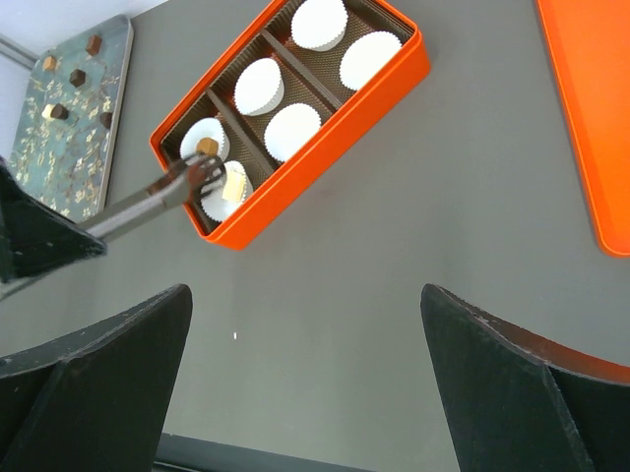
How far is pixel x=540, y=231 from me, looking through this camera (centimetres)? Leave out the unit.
33.9
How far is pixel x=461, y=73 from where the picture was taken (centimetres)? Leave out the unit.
40.7
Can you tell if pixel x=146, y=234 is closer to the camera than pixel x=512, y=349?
no
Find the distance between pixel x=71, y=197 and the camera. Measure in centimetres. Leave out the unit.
66.6
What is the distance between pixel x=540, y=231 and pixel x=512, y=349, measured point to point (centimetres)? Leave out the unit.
30.1
